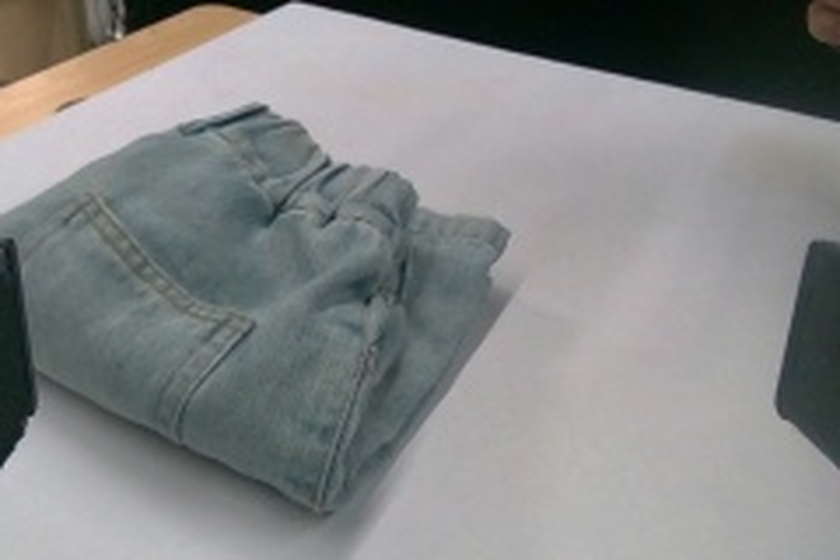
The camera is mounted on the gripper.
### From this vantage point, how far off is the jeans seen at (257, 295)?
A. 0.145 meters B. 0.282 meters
B.

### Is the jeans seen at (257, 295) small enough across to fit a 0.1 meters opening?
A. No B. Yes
A.

